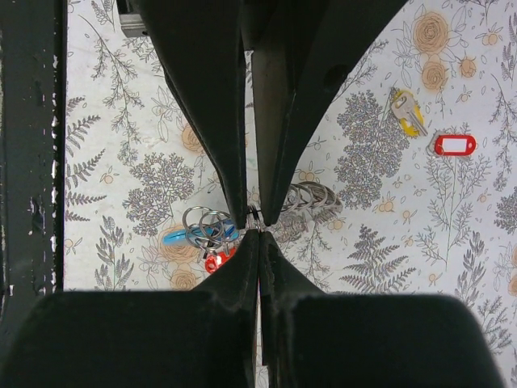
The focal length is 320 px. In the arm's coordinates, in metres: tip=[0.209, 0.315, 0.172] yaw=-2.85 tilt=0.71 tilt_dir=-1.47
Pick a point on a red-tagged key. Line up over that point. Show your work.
Red-tagged key: pixel (449, 145)
Spot straight below the gripper: (234, 187)
Offset right in the image ≈ 0.230 m
Offset up in the image ≈ 0.040 m
Image right, in the arm's axes = (cos(yaw), sin(yaw)) = (cos(-2.85), sin(-2.85)) = (-0.958, -0.287)
Image up, in the arm's axes = (-sin(yaw), cos(yaw)) = (0.287, -0.958)
Move = offset right × image right + offset up × image up = 0.230 × (-0.958, -0.287) + 0.040 × (0.287, -0.958) = (-0.209, -0.104) m
Target = tip + move = (0.209, 0.315) + (-0.209, -0.104) = (0.000, 0.211) m
Distance to move = √((-0.209)² + (-0.104)²) = 0.233 m
Lined up already (within 0.02 m)? 0.233 ≥ 0.02, so no
